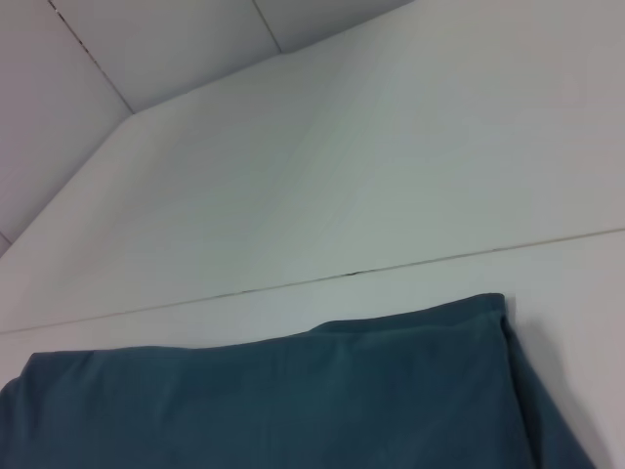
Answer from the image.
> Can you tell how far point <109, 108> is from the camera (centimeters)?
about 119.5 cm
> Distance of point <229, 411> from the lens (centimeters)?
about 41.6 cm
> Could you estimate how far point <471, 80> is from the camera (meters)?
about 0.612 m
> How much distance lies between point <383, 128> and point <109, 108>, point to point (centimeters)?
about 75.8 cm
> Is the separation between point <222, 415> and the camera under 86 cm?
yes
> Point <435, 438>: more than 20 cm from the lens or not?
yes
